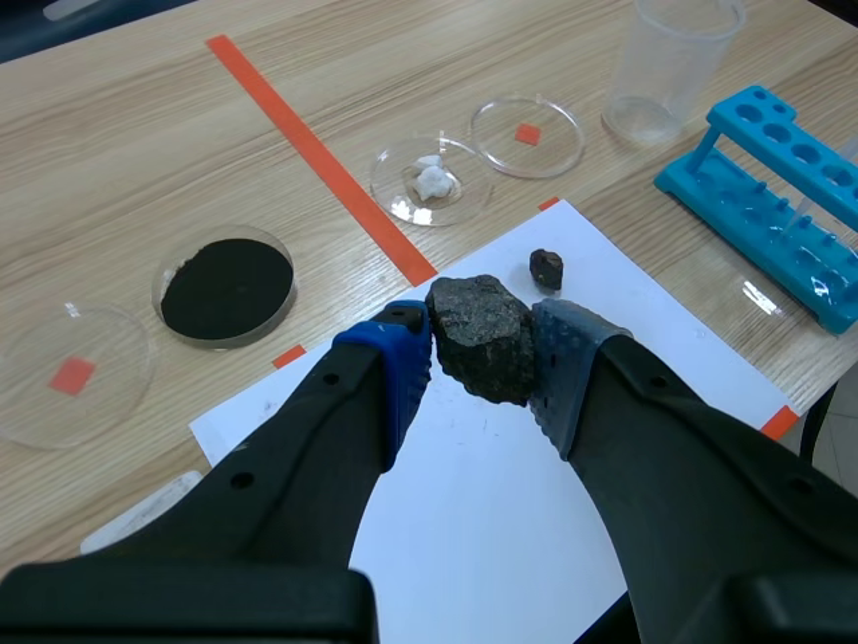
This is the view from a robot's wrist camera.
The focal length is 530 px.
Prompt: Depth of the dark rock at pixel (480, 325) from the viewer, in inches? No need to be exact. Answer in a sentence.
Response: Relative to the camera, the dark rock at pixel (480, 325) sits at a depth of 6 in.

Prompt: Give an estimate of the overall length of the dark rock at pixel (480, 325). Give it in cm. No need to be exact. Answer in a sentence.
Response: Taking its longest dimension, the dark rock at pixel (480, 325) measures about 4 cm.

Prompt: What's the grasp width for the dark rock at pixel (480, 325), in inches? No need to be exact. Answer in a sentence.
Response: The true width of the dark rock at pixel (480, 325) is 1 in.

